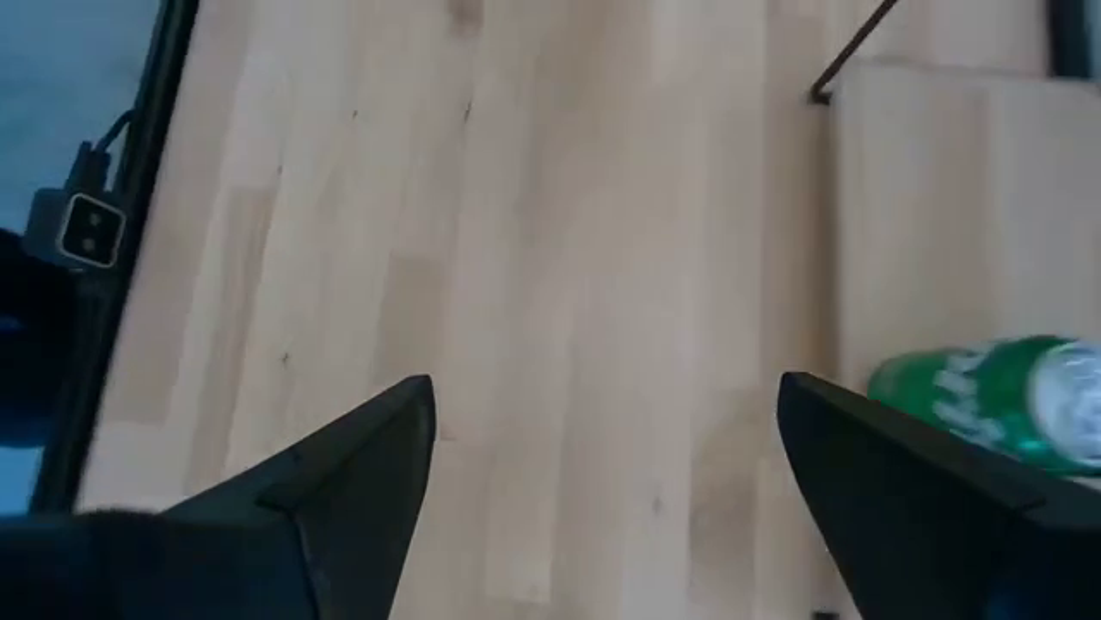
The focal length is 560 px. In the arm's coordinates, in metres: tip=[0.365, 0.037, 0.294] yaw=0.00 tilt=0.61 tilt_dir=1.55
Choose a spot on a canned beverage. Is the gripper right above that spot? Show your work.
Canned beverage: pixel (1007, 393)
Where the gripper would land: (558, 438)
Offset right in the picture ≈ 0.203 m
Offset up in the picture ≈ 0.017 m
Picture right, in the arm's axes = (cos(yaw), sin(yaw)) = (cos(0.00), sin(0.00)) = (1.000, 0.000)
Picture up, in the arm's axes = (-sin(yaw), cos(yaw)) = (0.000, 1.000)
Move = offset right × picture right + offset up × picture up = 0.203 × (1.000, 0.000) + 0.017 × (0.000, 1.000) = (0.203, 0.017) m
Goal = tip + move = (0.365, 0.037) + (0.203, 0.017) = (0.568, 0.054) m
Distance to move = √(0.203² + 0.017²) = 0.204 m
Lined up (within 0.02 m)? 0.204 ≥ 0.02, so no
